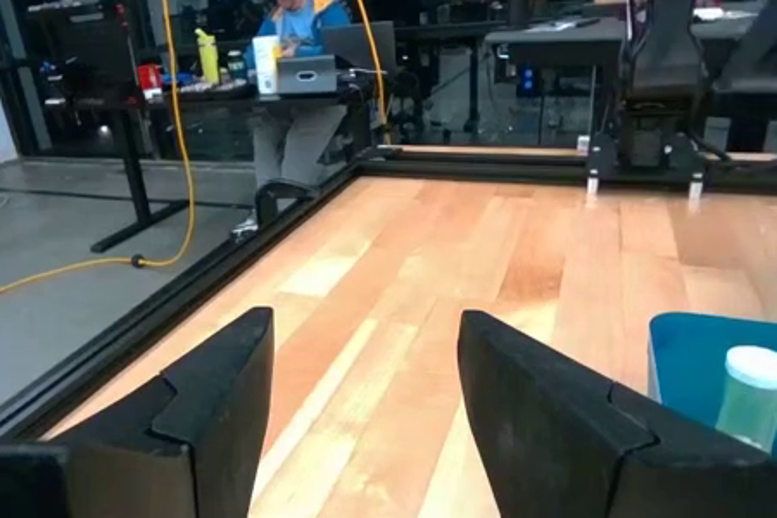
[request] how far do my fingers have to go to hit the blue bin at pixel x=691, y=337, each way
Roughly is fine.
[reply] right by 7 inches, down by 4 inches, forward by 6 inches
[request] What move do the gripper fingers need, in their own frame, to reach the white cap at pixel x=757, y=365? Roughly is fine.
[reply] right by 7 inches, down by 3 inches, forward by 5 inches
